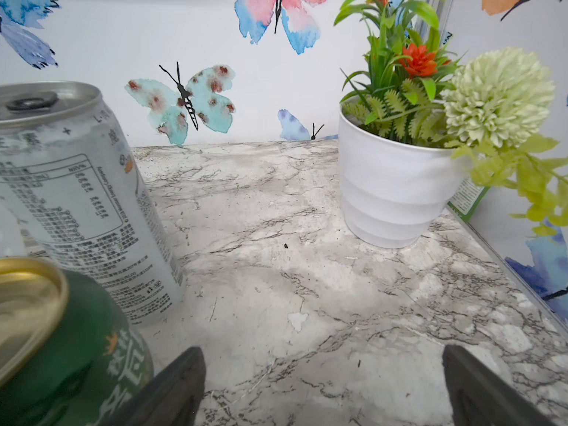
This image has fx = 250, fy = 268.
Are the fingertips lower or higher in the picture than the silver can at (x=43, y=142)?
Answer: Lower.
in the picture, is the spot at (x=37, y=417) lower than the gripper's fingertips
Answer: Yes.
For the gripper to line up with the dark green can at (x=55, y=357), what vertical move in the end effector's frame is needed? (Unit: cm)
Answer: 2.4 cm up.
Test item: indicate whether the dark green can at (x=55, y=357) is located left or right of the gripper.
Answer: Left.
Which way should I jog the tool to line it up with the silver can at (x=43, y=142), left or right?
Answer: Left!
